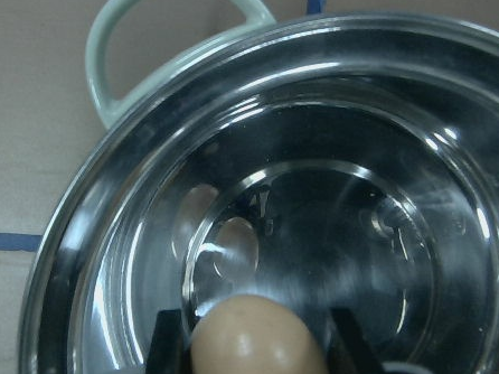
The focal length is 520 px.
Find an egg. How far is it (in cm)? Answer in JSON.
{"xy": [259, 367], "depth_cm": 14.0}
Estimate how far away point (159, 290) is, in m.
0.224
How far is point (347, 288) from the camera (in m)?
0.253
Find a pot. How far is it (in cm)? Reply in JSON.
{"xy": [368, 162], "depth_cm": 24.3}
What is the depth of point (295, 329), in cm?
15.2
